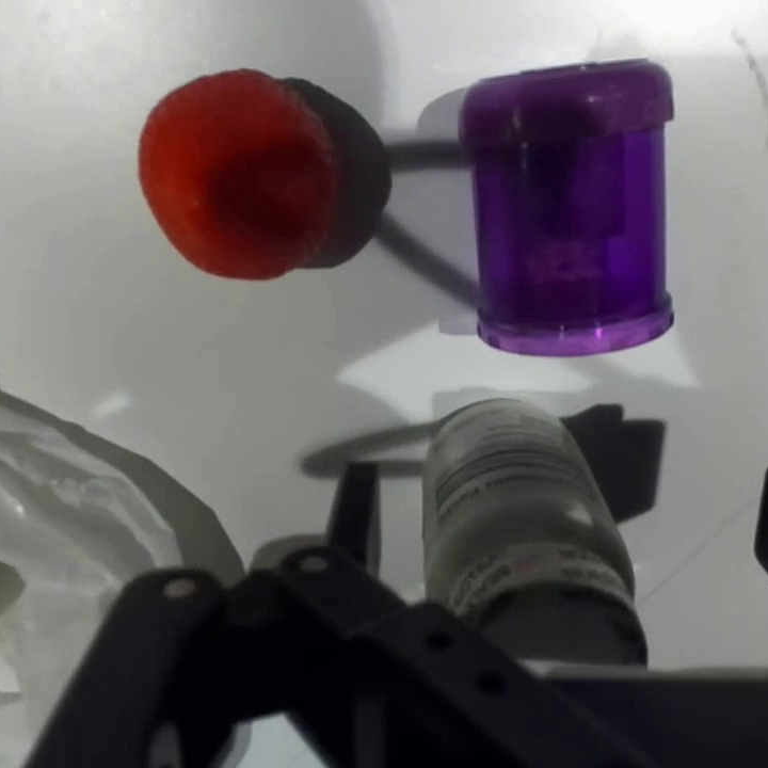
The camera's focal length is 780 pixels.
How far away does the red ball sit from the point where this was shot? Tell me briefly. 6.4 in.
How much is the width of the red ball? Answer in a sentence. I'd estimate 1.6 in.
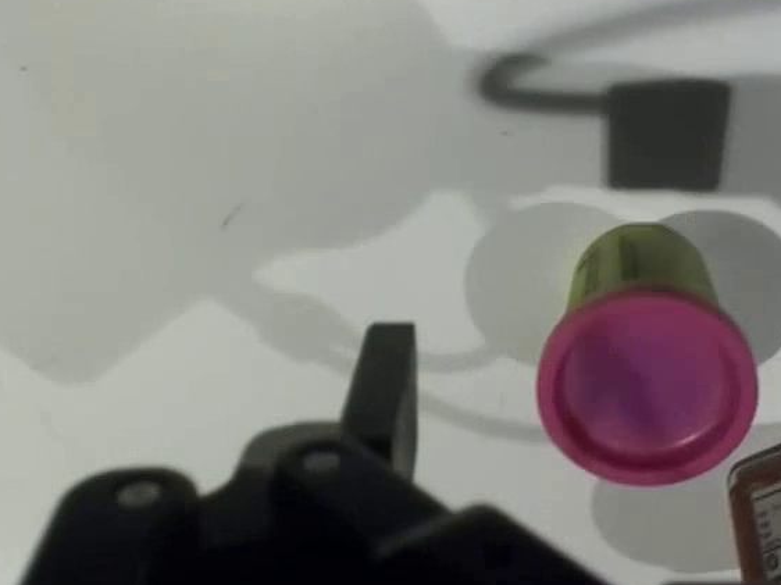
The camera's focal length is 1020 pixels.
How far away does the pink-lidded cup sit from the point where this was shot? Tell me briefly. 9.4 in.
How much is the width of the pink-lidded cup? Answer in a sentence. I'd estimate 2.0 in.
